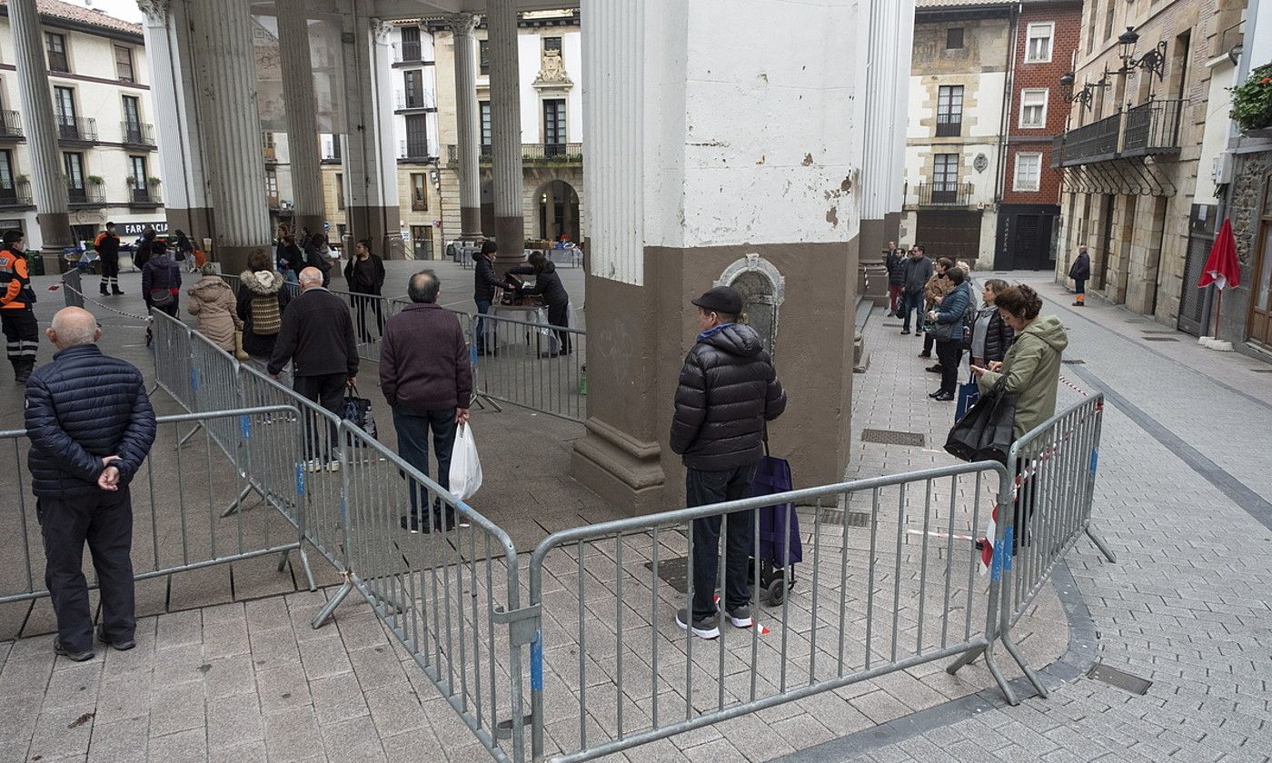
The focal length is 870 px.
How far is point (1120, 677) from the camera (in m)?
4.48
